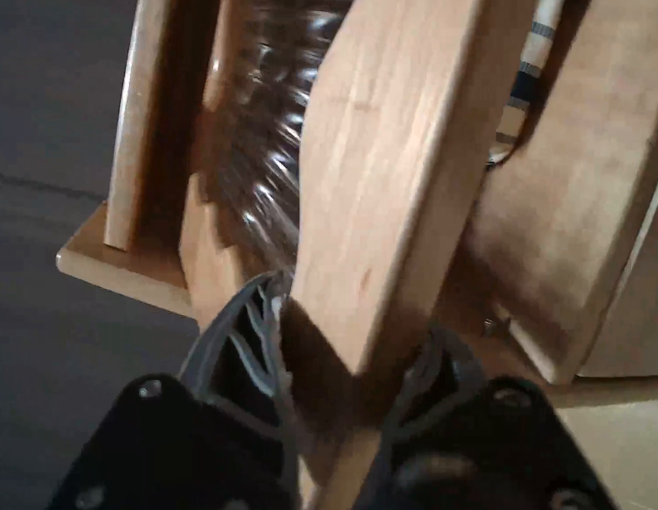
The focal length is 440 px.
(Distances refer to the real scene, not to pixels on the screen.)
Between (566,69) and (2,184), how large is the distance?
114.8cm

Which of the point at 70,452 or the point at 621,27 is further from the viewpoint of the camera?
the point at 70,452

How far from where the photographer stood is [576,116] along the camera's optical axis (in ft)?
0.618

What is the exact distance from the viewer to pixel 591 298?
0.587ft

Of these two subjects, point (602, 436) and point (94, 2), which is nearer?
point (602, 436)

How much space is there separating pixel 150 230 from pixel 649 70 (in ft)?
0.795

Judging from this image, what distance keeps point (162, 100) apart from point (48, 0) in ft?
3.080

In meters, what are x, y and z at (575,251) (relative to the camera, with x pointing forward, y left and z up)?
(0.187, -0.110, -0.001)

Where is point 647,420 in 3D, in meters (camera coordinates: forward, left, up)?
(0.304, -0.237, -0.131)

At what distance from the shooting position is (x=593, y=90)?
7.03 inches

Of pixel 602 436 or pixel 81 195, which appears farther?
pixel 81 195

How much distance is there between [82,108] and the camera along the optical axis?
906 millimetres

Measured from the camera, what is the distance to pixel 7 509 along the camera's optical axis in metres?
1.374

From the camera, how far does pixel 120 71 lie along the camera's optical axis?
0.887 metres

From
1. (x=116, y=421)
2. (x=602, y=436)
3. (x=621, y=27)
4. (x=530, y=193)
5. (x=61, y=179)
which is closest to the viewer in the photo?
(x=116, y=421)

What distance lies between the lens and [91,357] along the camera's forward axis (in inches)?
45.13

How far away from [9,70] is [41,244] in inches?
15.99

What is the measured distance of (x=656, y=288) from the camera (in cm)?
18.0

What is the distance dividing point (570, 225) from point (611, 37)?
8.8 centimetres

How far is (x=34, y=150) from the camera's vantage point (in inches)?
36.37

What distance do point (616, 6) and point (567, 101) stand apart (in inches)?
1.93

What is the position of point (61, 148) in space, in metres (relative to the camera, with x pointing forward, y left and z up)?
(0.933, 0.610, 0.227)

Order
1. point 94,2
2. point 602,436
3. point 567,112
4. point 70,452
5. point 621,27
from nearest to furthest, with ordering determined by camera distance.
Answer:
point 621,27 < point 567,112 < point 602,436 < point 94,2 < point 70,452
